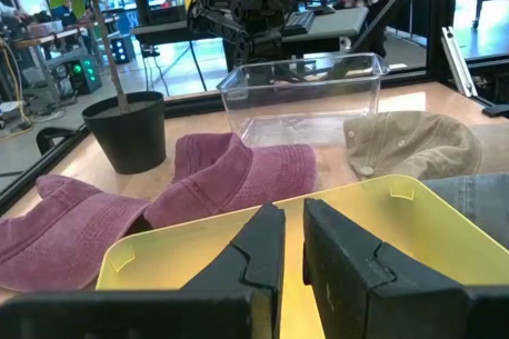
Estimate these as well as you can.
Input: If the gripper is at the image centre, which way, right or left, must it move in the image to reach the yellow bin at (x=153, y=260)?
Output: left
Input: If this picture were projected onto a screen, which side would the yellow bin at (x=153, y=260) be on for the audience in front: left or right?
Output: left
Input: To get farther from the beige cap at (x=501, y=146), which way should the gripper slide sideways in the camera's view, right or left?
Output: left
